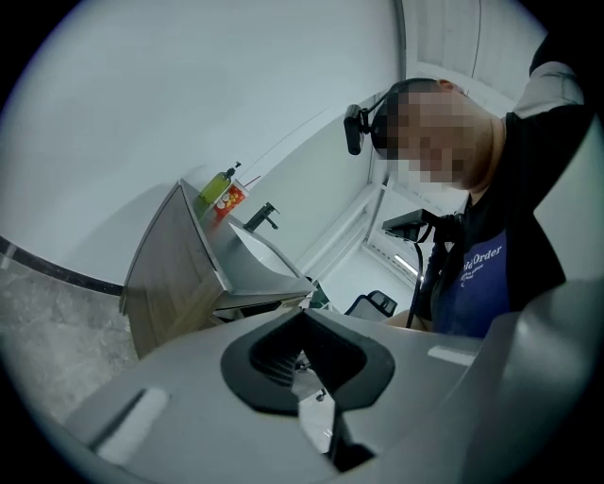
Estimate the camera's range to point x=242, y=179.
Roughly 0.619 meters from the viewpoint.

Guess how far point x=406, y=254 is from the lens.
Close to 3.171 meters.

How far is point x=210, y=274 from where the picture was taken?
It's roughly 0.209 meters from the lens.

Tell me how far into the scene point x=357, y=195 sits, measured from the camera.
Estimated at 2.146 meters.

Point x=220, y=214 is less than 0.2 meters from camera, true? Answer yes or no.
no

